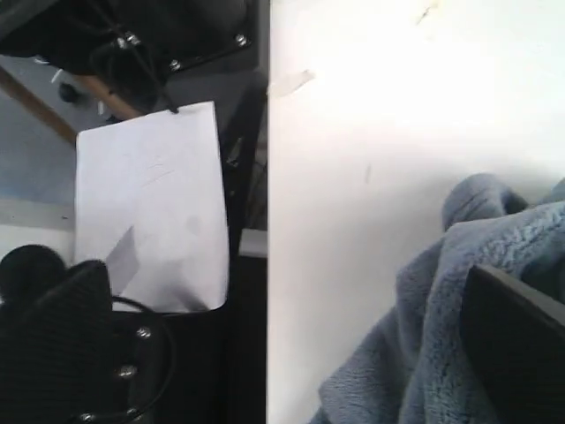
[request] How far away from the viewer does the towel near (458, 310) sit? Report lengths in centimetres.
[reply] ~12.3 centimetres
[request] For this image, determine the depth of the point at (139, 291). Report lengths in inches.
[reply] ~17.2 inches
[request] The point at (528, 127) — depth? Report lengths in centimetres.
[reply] ~28.5 centimetres
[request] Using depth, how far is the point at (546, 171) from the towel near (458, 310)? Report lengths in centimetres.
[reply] ~19.3 centimetres
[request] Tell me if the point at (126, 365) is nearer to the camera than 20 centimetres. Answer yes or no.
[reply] no
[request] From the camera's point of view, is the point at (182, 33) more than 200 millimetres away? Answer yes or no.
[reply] yes
